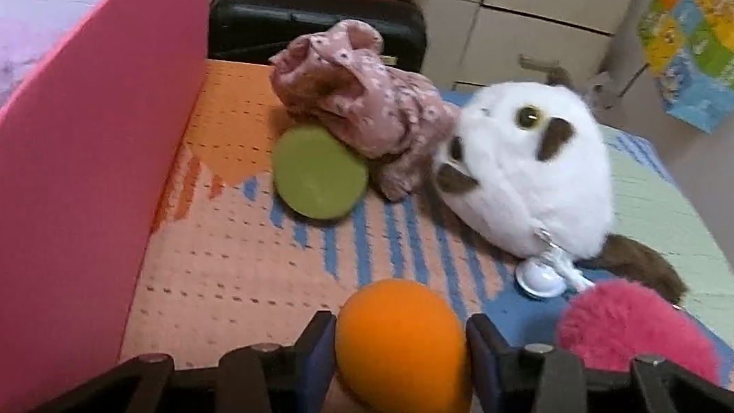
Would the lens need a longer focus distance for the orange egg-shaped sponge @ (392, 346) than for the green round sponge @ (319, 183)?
no
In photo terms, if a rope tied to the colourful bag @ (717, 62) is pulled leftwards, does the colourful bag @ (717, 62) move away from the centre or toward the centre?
toward the centre
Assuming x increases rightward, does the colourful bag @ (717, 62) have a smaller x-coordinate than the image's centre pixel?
no
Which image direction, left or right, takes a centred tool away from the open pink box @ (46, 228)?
right
